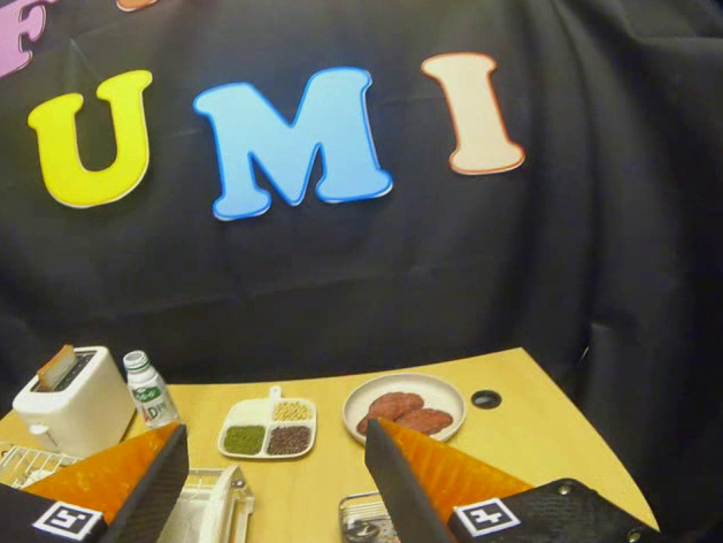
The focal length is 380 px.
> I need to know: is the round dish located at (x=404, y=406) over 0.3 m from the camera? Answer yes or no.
yes
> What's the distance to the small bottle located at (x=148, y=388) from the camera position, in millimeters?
467 mm
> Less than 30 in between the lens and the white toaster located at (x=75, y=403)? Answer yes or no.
yes
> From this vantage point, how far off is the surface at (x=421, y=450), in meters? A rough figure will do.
0.12 m
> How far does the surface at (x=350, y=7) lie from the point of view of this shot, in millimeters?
615 mm
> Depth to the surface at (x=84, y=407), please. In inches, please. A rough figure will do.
17 in
